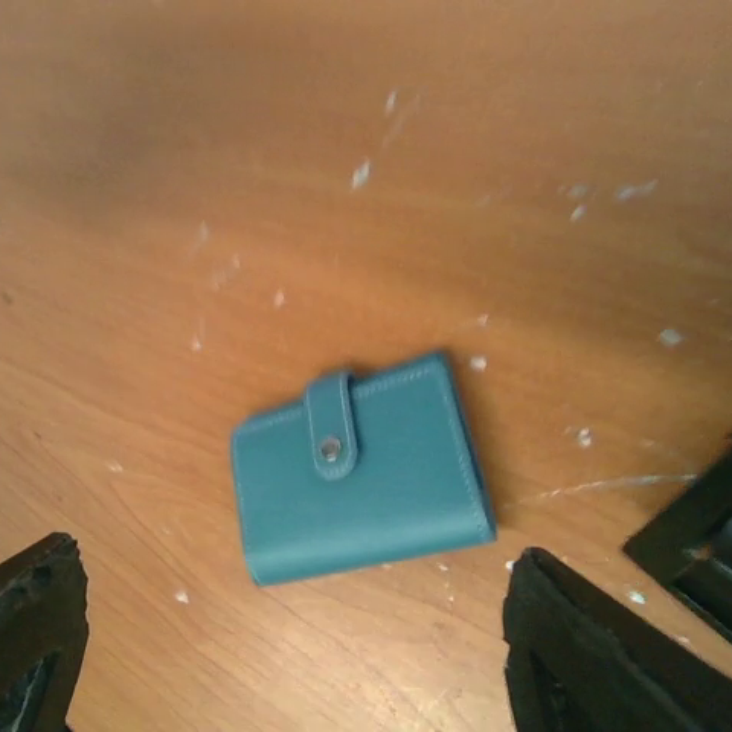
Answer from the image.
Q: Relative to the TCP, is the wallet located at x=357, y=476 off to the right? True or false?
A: true
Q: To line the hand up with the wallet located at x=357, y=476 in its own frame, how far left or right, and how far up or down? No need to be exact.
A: It's 2 cm to the right and 8 cm down.
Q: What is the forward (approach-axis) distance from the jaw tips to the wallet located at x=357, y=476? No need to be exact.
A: 12 cm or so.
